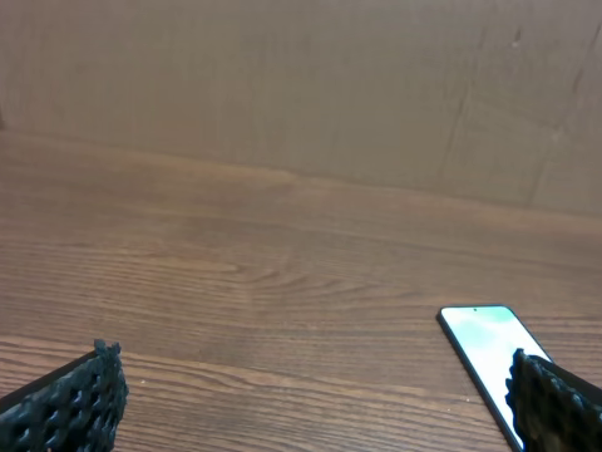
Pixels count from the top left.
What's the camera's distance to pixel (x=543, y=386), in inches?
3.2 in

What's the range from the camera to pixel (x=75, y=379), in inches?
3.1 in

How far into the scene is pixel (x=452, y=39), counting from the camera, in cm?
52.5 cm

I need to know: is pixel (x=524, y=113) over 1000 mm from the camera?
no

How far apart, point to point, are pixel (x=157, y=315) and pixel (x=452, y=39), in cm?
48.6 cm

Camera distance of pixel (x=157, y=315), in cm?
33.8 cm

